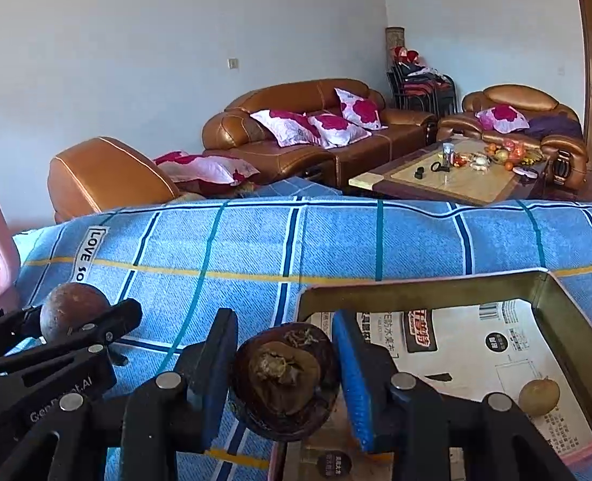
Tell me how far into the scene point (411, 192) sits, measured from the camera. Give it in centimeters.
130.1 centimeters
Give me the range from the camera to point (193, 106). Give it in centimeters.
230.7 centimeters
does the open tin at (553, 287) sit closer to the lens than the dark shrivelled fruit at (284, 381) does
no
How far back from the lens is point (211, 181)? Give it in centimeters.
133.6 centimeters
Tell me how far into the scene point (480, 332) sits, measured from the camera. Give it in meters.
0.219 meters
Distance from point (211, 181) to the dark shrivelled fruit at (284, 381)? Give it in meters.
1.321 meters
